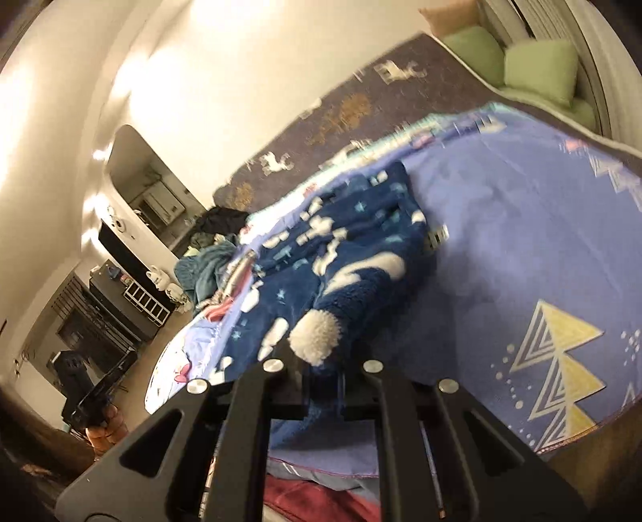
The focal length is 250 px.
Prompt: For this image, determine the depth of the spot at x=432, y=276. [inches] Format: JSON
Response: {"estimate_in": 11}

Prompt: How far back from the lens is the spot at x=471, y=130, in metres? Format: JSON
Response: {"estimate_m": 0.50}

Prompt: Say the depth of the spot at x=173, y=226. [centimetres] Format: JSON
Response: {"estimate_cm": 380}

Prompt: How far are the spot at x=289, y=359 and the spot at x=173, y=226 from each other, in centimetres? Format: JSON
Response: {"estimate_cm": 457}

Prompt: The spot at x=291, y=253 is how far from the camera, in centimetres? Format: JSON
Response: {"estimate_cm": 47}

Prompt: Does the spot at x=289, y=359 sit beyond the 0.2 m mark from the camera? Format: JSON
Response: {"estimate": false}

